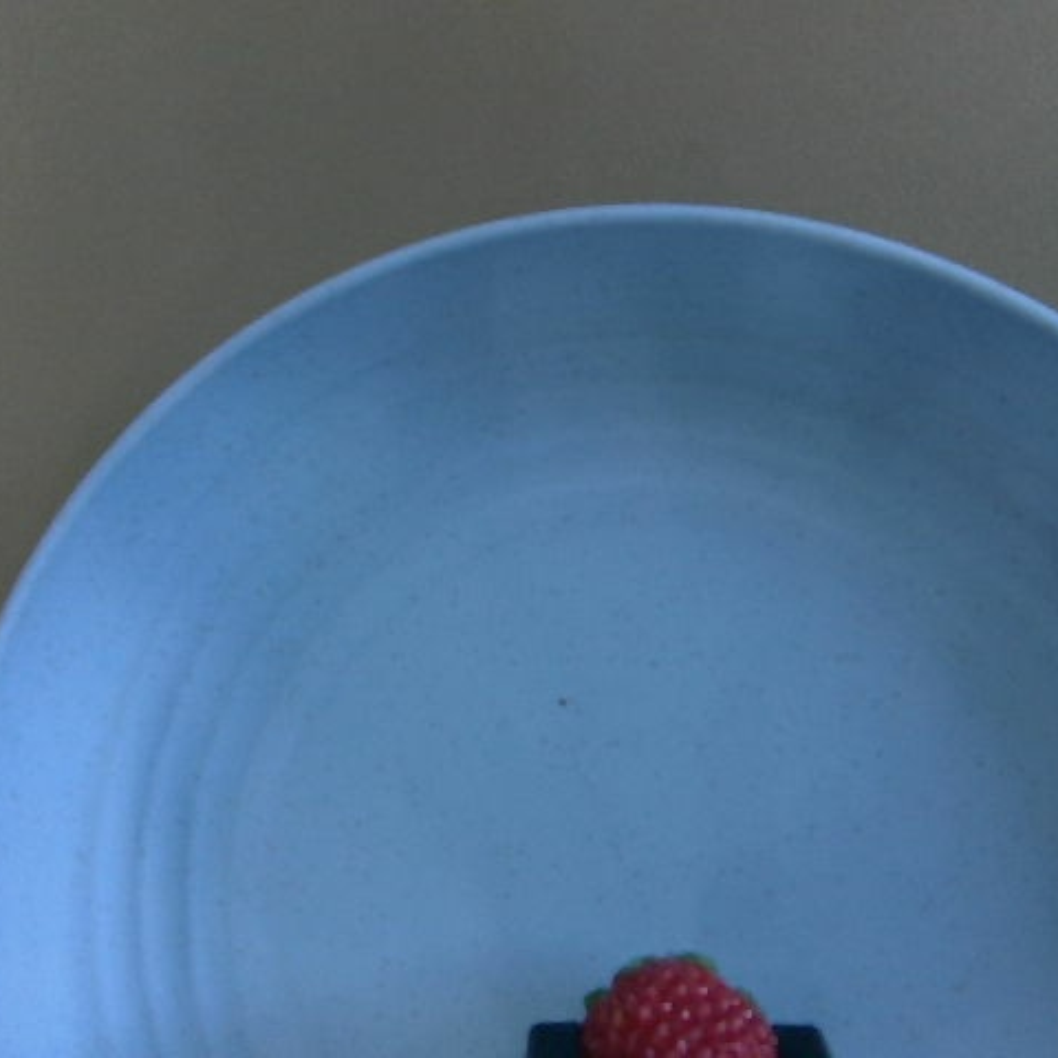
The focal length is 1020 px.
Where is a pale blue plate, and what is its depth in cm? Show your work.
Position in the image: (607, 585)
Edge pixels: (611, 208), (611, 966)
Apparent span = 966 - 208 = 758 px
Physical span ≈ 12.2 cm
Depth = focal length * physical span / apparent span = 1020 * 12.2 / 758 = 16.4 cm
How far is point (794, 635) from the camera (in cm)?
16.8
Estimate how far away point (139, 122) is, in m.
0.20
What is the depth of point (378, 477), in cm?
17.4
